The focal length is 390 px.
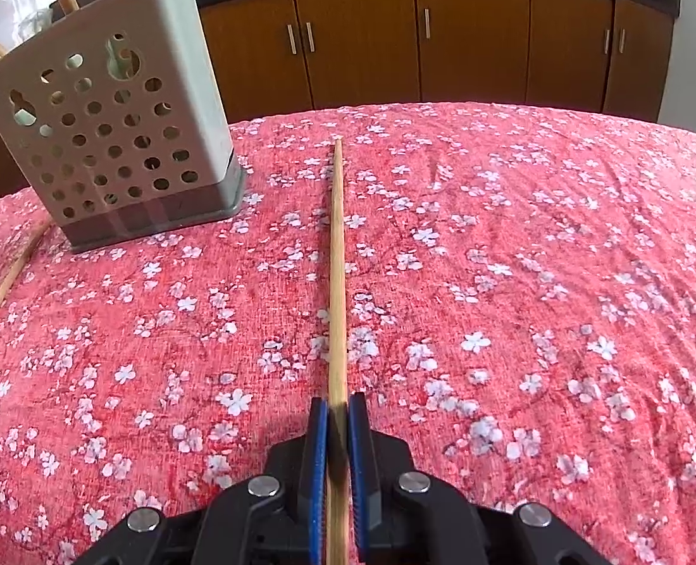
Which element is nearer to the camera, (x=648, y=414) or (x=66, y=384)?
(x=648, y=414)

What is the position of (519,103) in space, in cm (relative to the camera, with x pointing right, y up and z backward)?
(64.6, 68.5, -126.6)

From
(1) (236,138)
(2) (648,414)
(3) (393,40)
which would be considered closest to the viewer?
(2) (648,414)

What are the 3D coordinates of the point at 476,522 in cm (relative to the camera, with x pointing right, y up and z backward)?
(2.5, -4.6, -6.2)

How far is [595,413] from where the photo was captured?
0.11 m

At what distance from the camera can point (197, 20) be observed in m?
0.16

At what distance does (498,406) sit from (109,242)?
0.23m

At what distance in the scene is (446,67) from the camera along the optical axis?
1171 mm

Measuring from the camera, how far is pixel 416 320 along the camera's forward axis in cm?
15.1

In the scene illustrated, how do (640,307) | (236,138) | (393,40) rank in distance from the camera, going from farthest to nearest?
(393,40) → (236,138) → (640,307)

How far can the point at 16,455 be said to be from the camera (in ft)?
0.38

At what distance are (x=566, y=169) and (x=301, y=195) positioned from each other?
17.6 centimetres

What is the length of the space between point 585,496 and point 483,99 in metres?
1.44

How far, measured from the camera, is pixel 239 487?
2.87 inches

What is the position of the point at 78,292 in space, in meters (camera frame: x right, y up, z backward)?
(-0.155, -0.003, -0.187)

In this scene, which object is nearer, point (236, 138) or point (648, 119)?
point (236, 138)

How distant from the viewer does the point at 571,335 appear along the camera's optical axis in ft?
0.45

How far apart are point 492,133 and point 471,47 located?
1.14m

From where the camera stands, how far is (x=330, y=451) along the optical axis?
113mm

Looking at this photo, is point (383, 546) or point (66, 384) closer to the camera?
point (383, 546)

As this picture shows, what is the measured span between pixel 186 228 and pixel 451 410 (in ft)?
0.58

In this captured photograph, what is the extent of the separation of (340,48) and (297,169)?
43.61 inches

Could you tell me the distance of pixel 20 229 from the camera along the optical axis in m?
0.26
